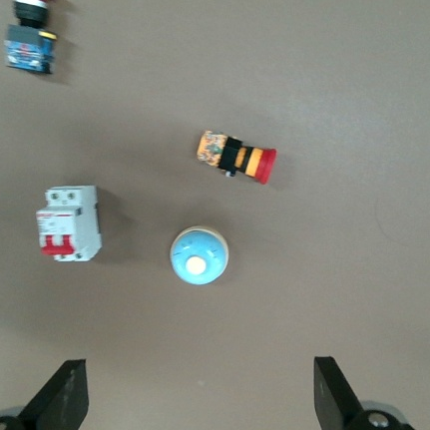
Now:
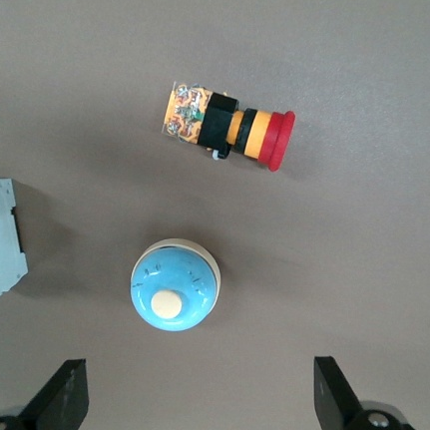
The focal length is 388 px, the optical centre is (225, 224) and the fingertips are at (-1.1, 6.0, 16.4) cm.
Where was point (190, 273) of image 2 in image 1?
[211, 246]
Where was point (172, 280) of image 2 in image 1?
[199, 251]
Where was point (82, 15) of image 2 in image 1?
[146, 85]
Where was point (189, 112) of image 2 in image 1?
[213, 148]
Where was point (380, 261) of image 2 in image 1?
[330, 242]
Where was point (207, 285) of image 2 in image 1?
[220, 255]
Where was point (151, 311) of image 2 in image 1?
[185, 270]
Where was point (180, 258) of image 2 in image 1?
[204, 238]
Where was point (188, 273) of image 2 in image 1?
[209, 247]
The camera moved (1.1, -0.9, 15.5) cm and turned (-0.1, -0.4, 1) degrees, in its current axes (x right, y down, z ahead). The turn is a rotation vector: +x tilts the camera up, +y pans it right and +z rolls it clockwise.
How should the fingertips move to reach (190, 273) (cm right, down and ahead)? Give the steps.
In image 1: (211, 246)
Lens distortion: small
Corrected for the turn = (211, 246) rotated by (0.1, 0.4, -1) degrees = (214, 246)
Shift in y = 246 − 273 = -27 px
Pixels from centre = 246 − 224 = 22 px
Depth = (focal length × move down − pixels from centre × move ahead) / shift = (388 × (-0.9) − 22 × 15.5) / (-27) = (-349.2 − 341) / (-27) = -690.2 / (-27) = 25.6 cm
Right of the camera = (x − centre x) × depth / focal length = (190 − 225) × 25.6 / 388 = -2.3 cm
Down from the camera = (y − centre y) × depth / focal length = (273 − 224) × 25.6 / 388 = 3.2 cm
From the fingertips = (right, down, depth) − fingertips = (-2.3, 3.2, 25.6) − (-1.1, 6.0, 16.4) = (-1.2, -2.8, 9.2) cm
Between the fingers? no
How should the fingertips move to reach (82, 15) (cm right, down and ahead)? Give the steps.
In image 1: (146, 85)
Lens distortion: small
Corrected for the turn = (146, 85) rotated by (0.1, 0.4, -1) degrees = (146, 86)
Shift in y = 86 − 15 = 71 px
Pixels from centre = 86 − 224 = -138 px
Depth = (focal length × move down − pixels from centre × move ahead) / shift = (388 × (-0.9) − (-138) × 15.5) / 71 = (-349.2 − (-2139)) / 71 = 1789.8 / 71 = 25.2 cm
Right of the camera ≈ -9.4 cm
Down from the camera ≈ -13.7 cm
From the fingertips = (right, down, depth) − fingertips = (-9.4, -13.7, 25.2) − (-1.1, 6.0, 16.4) = (-8.3, -19.7, 8.8) cm
Between the fingers? no
